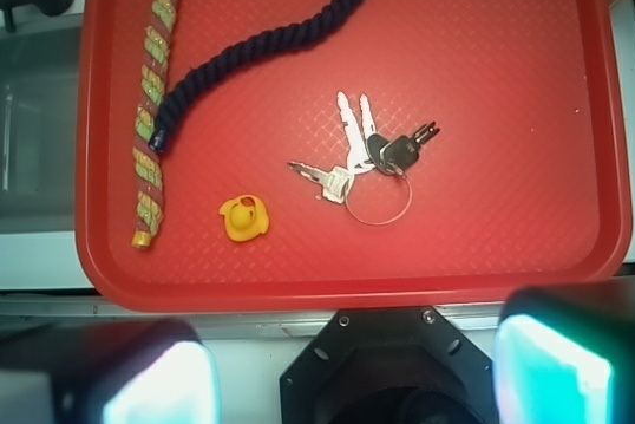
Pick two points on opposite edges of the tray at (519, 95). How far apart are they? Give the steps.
Physical span ~ 40.5 cm
Edge pixels: (79, 117), (621, 107)
Span in pixels = sqrt((621 - 79)**2 + (117 - 107)**2) = 542 px
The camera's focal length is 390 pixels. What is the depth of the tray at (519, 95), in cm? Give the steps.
Distance = focal length * physical span / span in pixels = 390 * 40.5 / 542 = 29.1 cm
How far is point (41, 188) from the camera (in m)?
0.291
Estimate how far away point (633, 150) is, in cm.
30.1
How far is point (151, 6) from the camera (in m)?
0.280
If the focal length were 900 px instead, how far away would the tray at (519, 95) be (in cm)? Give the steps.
Distance = focal length * physical span / span in pixels = 900 * 40.5 / 542 = 67.3 cm
